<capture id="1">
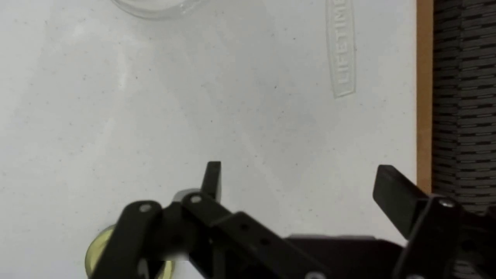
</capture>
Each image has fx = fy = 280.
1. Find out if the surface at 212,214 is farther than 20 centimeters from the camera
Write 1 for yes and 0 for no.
0
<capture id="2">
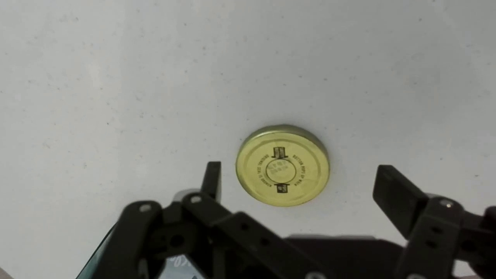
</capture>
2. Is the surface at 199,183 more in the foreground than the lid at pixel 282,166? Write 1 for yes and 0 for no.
0
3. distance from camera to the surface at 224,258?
9.6 centimeters
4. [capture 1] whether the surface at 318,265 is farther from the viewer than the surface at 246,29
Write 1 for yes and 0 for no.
0
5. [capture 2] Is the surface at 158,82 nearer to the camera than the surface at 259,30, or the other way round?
the surface at 259,30
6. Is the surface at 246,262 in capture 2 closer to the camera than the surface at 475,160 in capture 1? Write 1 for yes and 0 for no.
1
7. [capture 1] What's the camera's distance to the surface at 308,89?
19.9 centimeters
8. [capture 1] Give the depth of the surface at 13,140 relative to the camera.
19.9 centimeters
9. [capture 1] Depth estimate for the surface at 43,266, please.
22.3 centimeters
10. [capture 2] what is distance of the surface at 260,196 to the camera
21.6 centimeters
